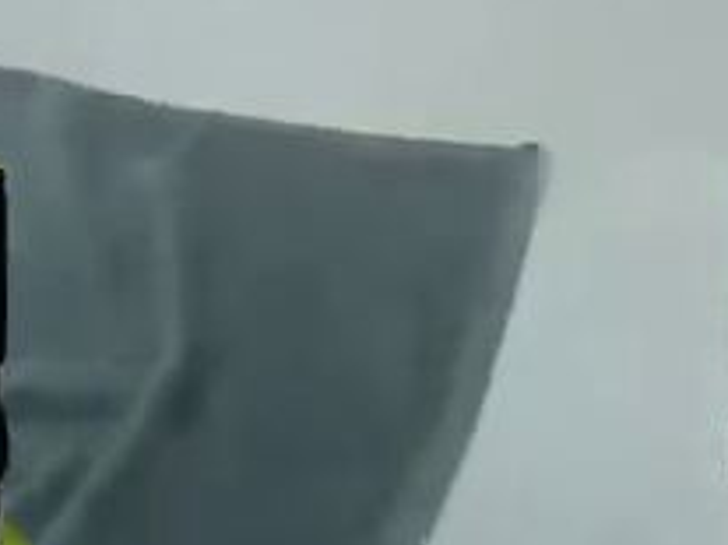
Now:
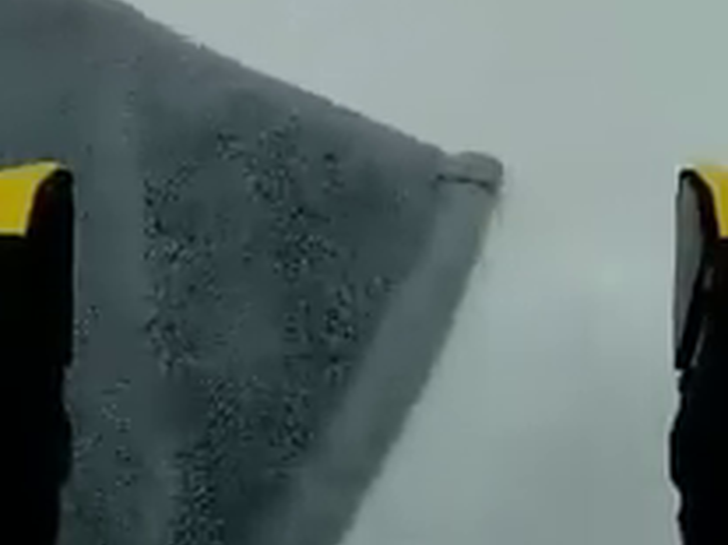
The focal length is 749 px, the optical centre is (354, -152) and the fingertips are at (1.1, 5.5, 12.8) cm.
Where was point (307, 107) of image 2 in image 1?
[405, 148]
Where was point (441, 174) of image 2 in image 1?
[505, 169]
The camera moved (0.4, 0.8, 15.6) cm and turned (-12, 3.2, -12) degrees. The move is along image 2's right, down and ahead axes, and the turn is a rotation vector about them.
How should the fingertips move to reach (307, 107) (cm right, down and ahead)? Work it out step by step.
In image 1: (405, 148)
Lens distortion: too large to triangulate
Depth by eye ≈ 18.5 cm
Right of the camera ≈ -1.2 cm
Down from the camera ≈ 6.7 cm
From the fingertips = (right, down, depth) - fingertips = (-1.2, 6.7, 18.5) - (1.1, 5.5, 12.8) = (-2.3, 1.2, 5.7) cm
If I closed now, would that point be between the fingertips? no
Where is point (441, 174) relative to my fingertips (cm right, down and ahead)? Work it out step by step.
In image 1: (505, 169)
Lens distortion: too large to triangulate
Depth by eye ≈ 16.5 cm
Right of the camera ≈ 2.1 cm
Down from the camera ≈ 7.8 cm
From the fingertips = (right, down, depth) - fingertips = (2.1, 7.8, 16.5) - (1.1, 5.5, 12.8) = (1.0, 2.3, 3.7) cm
If I closed now, would that point be between the fingertips? no
